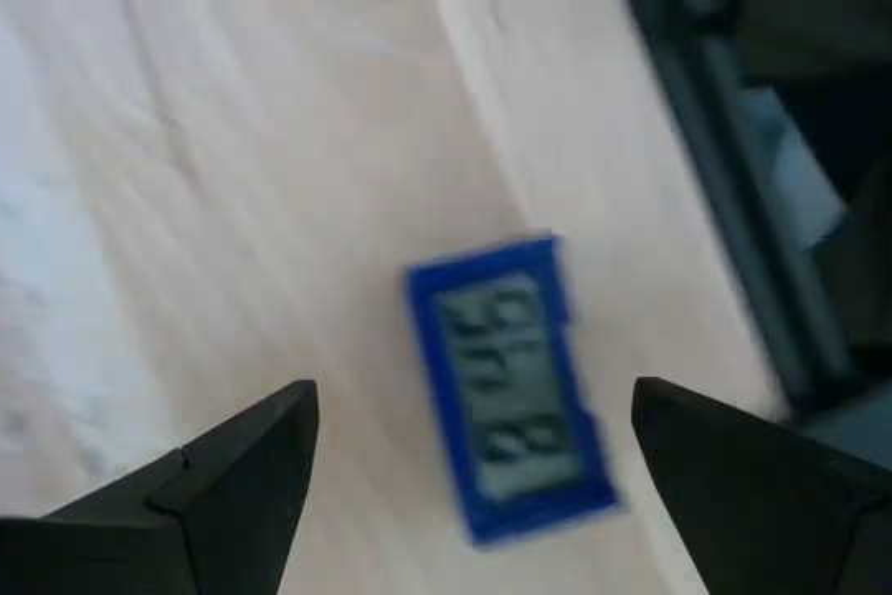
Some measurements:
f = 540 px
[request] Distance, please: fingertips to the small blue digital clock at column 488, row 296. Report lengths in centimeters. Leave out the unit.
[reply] 2.5
